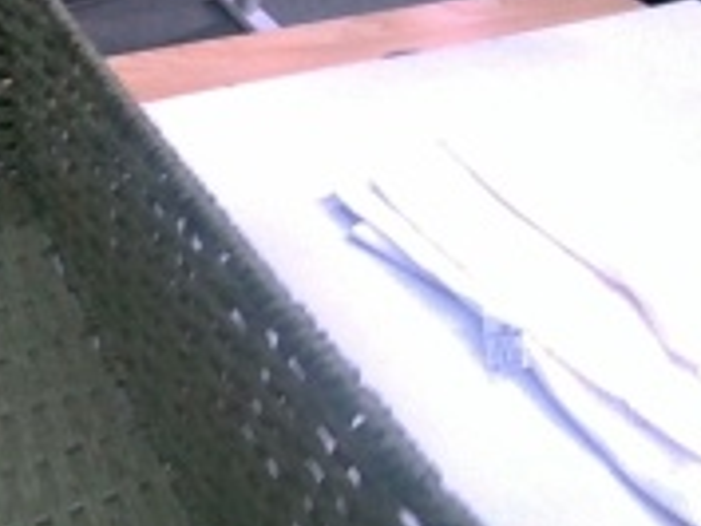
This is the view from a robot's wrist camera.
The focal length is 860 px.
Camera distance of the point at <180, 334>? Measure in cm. 24.6
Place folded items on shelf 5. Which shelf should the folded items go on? Shelf 5
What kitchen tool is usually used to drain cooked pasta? A colander
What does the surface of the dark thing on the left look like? It is dark green and rough, with small pale specks scattered over it.
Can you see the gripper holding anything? No, no gripper is clearly visible.
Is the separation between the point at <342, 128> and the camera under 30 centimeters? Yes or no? No
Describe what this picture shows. A blurry close view shows a dark green textured object on the left beside a bright white surface with bluish and purplish lines, with a light wooden-looking edge behind it.
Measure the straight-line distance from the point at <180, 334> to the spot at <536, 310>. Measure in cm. 17.3
